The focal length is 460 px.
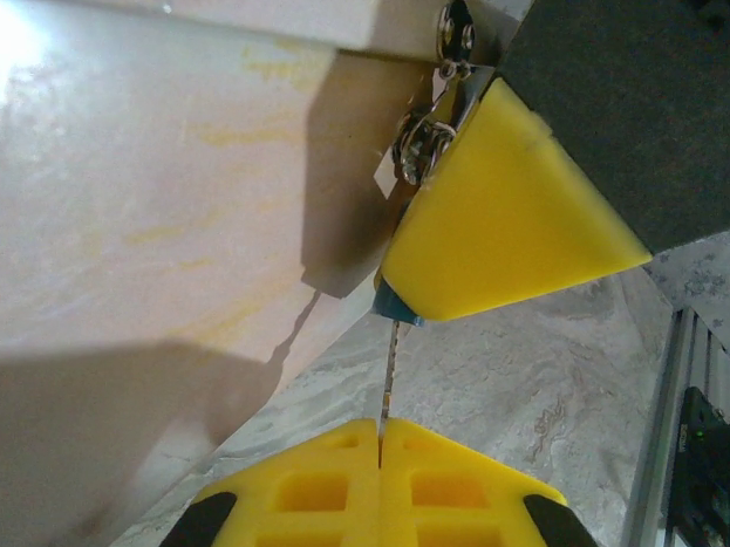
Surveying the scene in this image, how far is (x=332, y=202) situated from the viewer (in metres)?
0.09

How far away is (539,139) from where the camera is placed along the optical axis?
2.75 inches

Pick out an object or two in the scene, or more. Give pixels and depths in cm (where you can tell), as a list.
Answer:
- key [388,373]
- padlock [398,307]: 9.1 cm

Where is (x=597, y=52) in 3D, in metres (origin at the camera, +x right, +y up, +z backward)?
(0.034, 0.033, -0.067)

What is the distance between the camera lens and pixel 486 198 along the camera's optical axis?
7.4 cm

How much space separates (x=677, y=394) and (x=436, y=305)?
1.662 feet

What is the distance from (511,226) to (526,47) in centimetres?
2.8

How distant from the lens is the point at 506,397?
0.998 feet

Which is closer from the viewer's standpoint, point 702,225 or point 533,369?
point 702,225

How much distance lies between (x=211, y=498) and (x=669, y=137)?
0.08 meters

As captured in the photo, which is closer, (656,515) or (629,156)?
(629,156)

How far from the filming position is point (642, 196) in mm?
69

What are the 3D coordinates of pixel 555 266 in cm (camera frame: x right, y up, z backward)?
(3.1, 0.1, -7.4)

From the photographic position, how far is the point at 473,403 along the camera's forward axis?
28.3 centimetres

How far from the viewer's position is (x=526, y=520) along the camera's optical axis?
0.06 metres

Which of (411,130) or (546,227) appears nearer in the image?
(546,227)

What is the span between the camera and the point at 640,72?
0.216ft

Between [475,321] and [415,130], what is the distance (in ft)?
0.83
